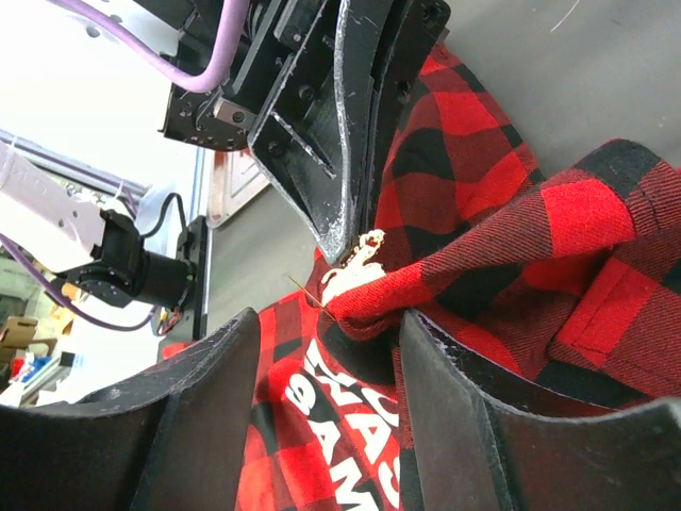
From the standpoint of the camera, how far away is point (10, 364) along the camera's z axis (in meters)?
3.854

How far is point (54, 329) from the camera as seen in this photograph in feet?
13.708

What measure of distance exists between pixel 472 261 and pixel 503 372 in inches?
1.54

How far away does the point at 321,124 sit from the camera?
18.0cm

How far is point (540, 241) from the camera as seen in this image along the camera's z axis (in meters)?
0.117

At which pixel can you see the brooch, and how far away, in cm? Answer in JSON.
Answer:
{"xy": [356, 266], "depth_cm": 15.2}

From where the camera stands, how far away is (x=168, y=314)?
0.538 metres

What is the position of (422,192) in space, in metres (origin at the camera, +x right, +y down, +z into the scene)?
(0.041, -0.034, 0.209)

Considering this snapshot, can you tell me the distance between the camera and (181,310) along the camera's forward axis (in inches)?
20.12

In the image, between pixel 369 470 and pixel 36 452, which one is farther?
pixel 369 470

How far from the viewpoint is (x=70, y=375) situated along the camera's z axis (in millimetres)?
802

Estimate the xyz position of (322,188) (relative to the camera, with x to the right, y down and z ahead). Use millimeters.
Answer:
(-7, -29, 171)

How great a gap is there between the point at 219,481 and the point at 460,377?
0.196 feet

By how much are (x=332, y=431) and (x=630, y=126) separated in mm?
254

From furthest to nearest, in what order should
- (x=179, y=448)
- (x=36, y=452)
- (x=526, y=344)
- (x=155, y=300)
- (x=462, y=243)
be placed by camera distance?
(x=155, y=300), (x=526, y=344), (x=462, y=243), (x=179, y=448), (x=36, y=452)

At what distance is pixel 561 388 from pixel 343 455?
0.537ft

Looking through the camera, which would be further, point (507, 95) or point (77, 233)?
point (77, 233)

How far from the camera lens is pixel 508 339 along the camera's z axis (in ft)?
0.517
